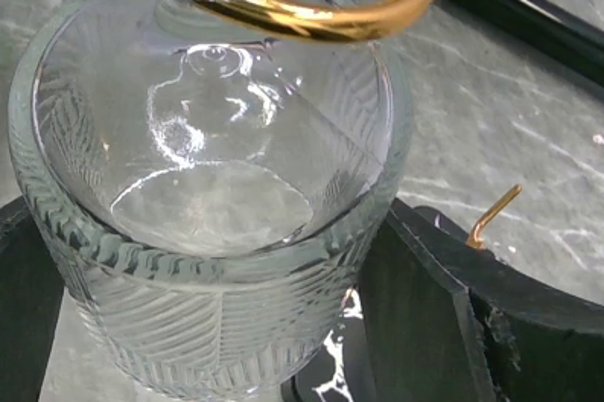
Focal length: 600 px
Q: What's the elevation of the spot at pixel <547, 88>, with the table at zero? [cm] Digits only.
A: 0.0
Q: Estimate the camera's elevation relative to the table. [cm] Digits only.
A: 29.9
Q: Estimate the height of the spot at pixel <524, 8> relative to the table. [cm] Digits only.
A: 2.9
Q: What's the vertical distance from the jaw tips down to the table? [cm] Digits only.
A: 16.8
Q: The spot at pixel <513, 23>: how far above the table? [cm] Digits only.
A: 1.7
